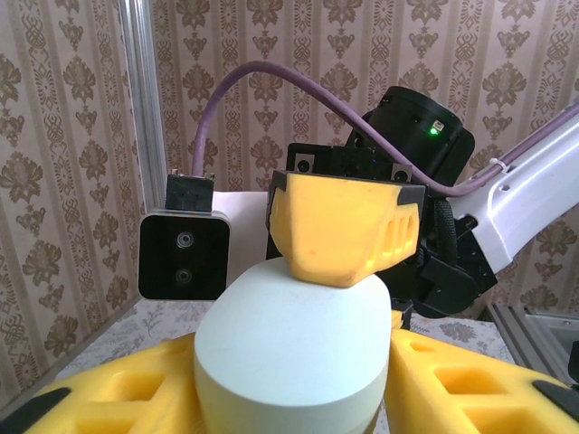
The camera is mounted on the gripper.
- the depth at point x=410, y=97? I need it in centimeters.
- I'd say 21.6 cm.
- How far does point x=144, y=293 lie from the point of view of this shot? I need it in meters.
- I'd estimate 0.161 m.
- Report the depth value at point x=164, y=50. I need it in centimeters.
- 69.8 cm, roughly.
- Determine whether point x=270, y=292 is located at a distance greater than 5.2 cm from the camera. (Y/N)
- Y.
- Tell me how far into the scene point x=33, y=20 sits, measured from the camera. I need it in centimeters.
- The camera is 49.6 cm from point x=33, y=20.
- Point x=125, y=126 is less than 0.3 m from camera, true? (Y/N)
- N.
